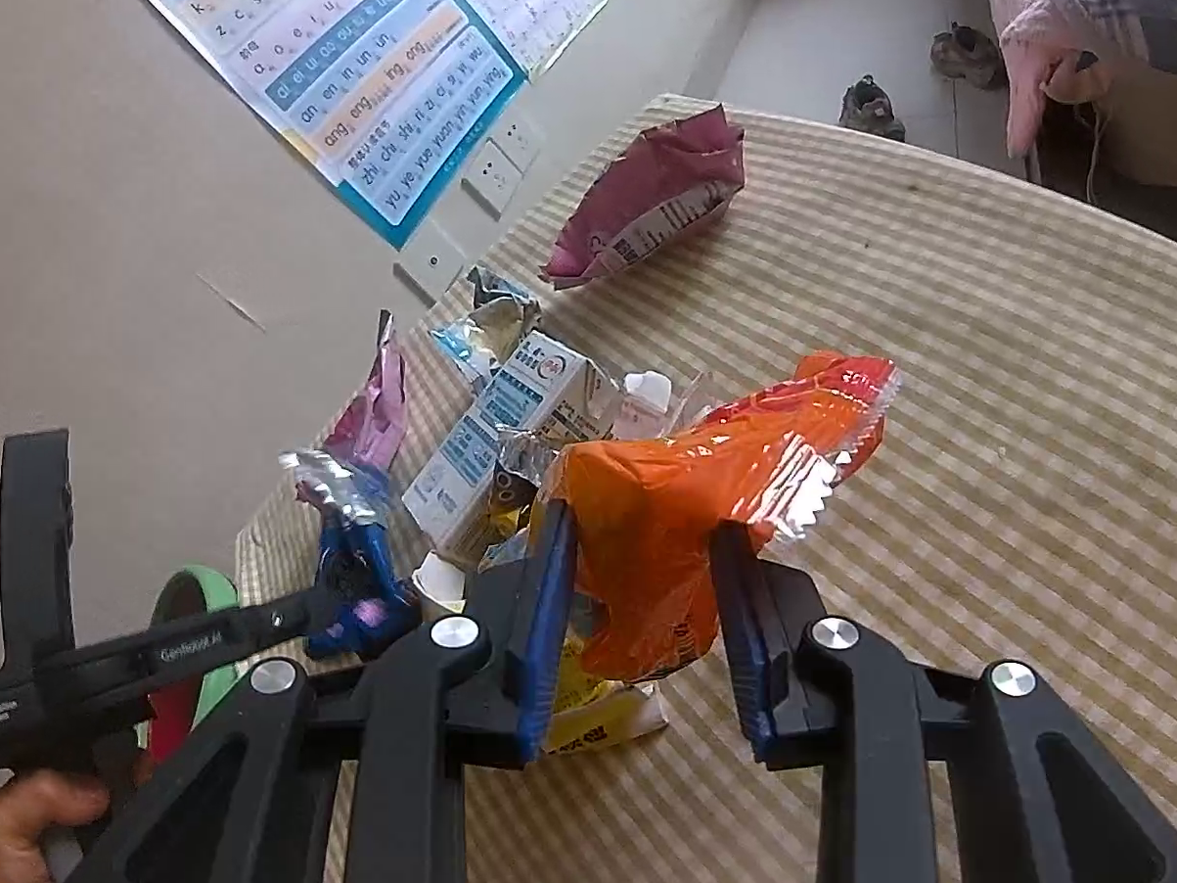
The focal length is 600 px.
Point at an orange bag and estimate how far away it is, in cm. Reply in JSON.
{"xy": [761, 462], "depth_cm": 11.9}
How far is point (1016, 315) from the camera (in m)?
0.208
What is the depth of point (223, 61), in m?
0.515
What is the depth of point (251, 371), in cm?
59.0
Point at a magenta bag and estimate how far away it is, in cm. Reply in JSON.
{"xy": [679, 174], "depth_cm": 31.5}
